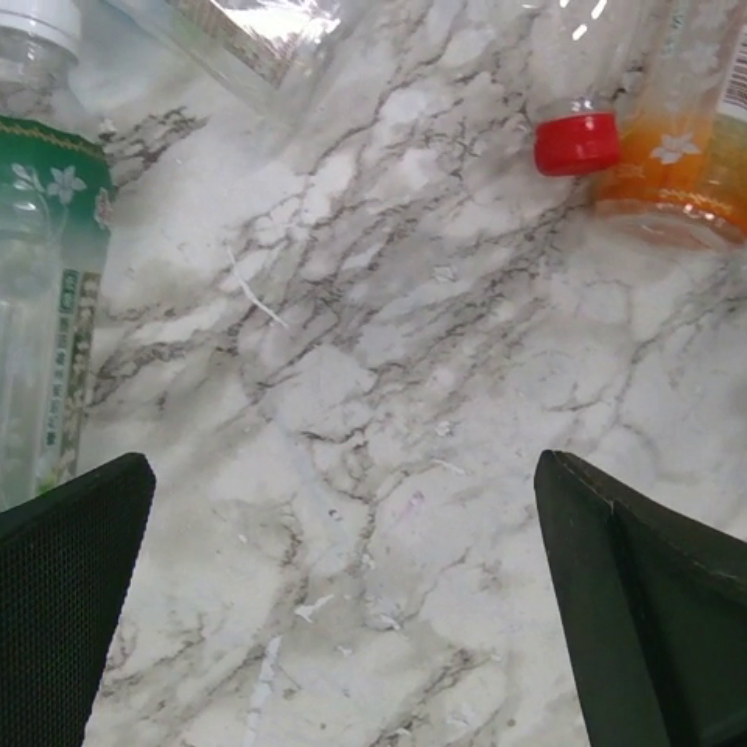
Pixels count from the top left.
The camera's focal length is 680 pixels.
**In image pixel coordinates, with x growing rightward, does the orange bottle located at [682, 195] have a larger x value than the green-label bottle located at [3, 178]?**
yes

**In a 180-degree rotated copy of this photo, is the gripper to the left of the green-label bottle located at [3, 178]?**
yes

